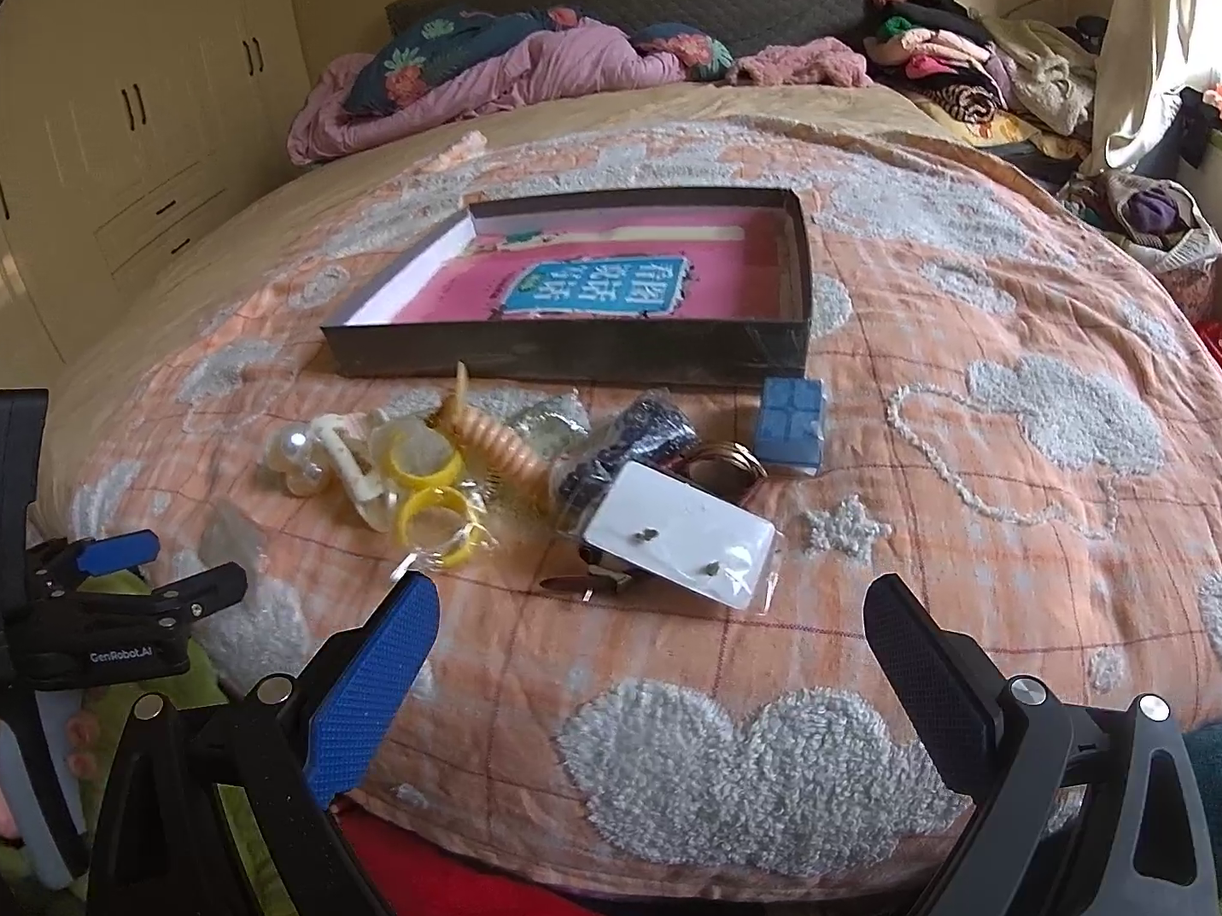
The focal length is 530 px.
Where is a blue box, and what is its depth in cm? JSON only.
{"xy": [786, 440], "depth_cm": 22.1}
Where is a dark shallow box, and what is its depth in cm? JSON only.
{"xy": [625, 287], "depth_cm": 34.9}
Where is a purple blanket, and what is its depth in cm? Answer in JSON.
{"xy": [587, 59], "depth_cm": 126.6}
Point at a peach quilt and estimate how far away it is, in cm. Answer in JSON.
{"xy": [1038, 445], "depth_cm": 21.6}
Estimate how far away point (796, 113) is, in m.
0.88
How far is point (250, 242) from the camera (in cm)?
74.7
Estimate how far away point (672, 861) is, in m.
0.16
